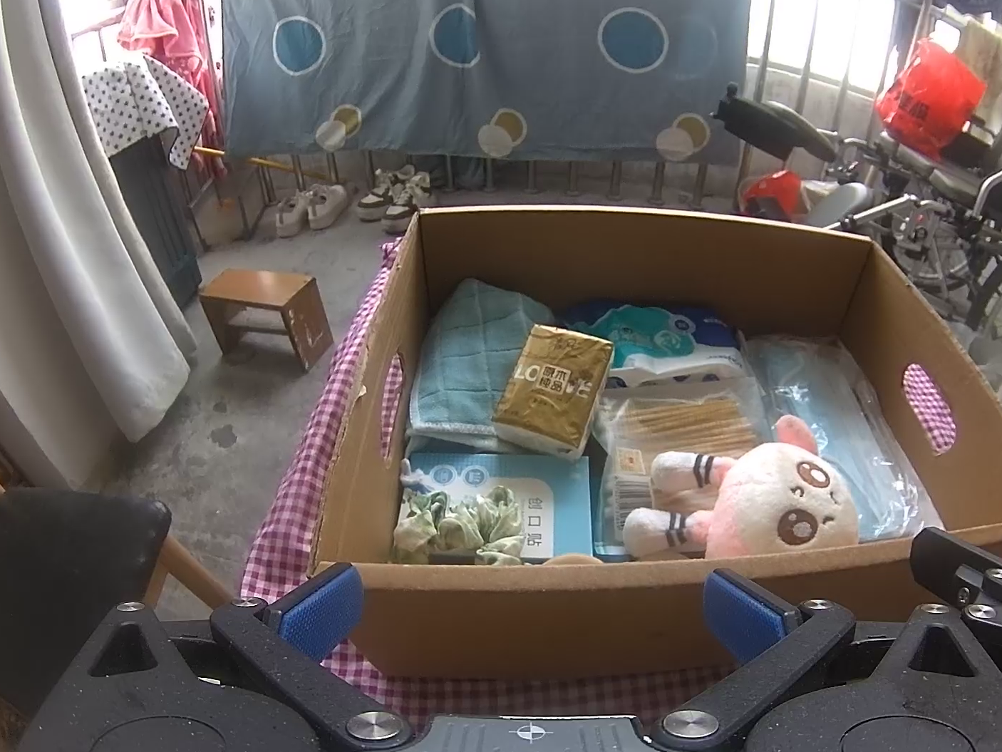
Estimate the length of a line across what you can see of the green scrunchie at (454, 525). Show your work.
Physical size ≈ 6.0 cm
Edges: (398, 524), (522, 524)
Apparent size = 522 − 398 = 124 px
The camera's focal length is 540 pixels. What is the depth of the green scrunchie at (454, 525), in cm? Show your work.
Distance from the camera = focal length × physical size ÷ apparent size = 540 × 6.0 ÷ 124 = 26.1 cm
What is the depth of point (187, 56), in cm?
112.7
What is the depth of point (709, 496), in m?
0.28
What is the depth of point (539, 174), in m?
1.61
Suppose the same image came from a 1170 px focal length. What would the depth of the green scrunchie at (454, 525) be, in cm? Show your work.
Distance from the camera = focal length × physical size ÷ apparent size = 1170 × 6.0 ÷ 124 = 56.6 cm
